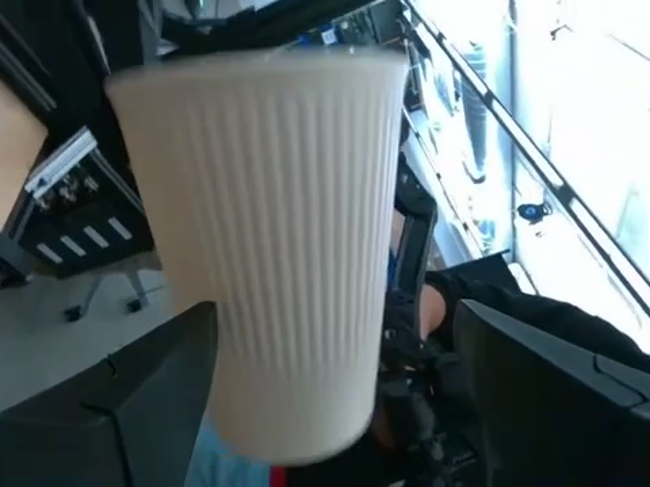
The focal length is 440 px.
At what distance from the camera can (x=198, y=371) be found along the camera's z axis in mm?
89

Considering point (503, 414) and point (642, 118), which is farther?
point (642, 118)

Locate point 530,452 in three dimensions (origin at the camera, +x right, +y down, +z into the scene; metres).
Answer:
(0.037, 0.038, 0.080)

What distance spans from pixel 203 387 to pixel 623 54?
4.236 meters

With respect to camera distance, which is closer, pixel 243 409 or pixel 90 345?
pixel 243 409

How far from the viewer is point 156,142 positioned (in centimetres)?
10.0

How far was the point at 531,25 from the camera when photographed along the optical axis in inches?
163.10

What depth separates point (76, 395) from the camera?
6.0 centimetres

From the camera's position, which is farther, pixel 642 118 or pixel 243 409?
pixel 642 118

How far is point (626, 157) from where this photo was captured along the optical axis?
11.277 feet

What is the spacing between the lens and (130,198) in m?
0.632

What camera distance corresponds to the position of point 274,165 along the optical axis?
3.87 inches

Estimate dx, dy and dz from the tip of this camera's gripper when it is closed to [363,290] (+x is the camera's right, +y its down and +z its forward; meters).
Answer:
(0.007, -0.007, 0.012)

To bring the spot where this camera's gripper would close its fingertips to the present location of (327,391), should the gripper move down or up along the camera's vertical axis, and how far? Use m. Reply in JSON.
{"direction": "down", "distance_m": 0.023}

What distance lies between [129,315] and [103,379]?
2107mm

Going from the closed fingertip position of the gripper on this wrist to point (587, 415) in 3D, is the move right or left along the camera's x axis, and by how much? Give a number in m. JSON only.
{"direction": "right", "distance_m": 0.035}

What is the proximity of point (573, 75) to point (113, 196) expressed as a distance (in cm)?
425.8

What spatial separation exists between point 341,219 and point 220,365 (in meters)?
0.055

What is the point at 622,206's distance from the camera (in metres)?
3.484

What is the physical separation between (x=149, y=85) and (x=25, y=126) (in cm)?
52.7

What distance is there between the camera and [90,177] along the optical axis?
60.5 cm

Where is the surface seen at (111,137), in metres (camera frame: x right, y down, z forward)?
(-0.058, -0.029, 0.115)

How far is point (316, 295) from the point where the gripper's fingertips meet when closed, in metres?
0.010

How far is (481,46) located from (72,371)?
464.8 centimetres

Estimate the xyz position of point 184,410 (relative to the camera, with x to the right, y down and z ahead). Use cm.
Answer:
(-2.7, 3.2, 8.2)

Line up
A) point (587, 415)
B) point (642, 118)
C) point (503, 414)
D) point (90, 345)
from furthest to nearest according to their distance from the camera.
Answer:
point (642, 118) > point (90, 345) > point (503, 414) > point (587, 415)

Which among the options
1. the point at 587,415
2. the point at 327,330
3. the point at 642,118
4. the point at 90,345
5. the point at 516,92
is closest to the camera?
the point at 587,415
